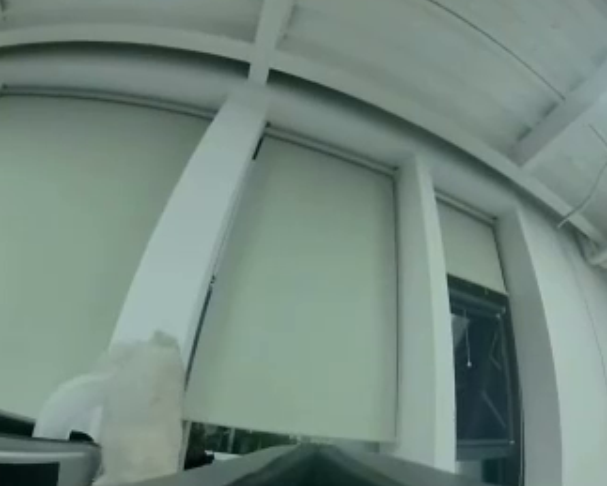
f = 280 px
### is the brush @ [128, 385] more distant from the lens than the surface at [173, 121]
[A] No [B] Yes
[A]

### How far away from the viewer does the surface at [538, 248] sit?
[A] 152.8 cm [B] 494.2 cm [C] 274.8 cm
[A]

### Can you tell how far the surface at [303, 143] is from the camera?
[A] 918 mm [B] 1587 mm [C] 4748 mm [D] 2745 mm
[B]

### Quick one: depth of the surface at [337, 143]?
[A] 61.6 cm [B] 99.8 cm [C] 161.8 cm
[C]

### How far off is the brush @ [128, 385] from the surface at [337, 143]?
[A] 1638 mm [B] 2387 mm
[A]

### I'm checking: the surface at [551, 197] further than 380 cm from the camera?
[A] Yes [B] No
[B]

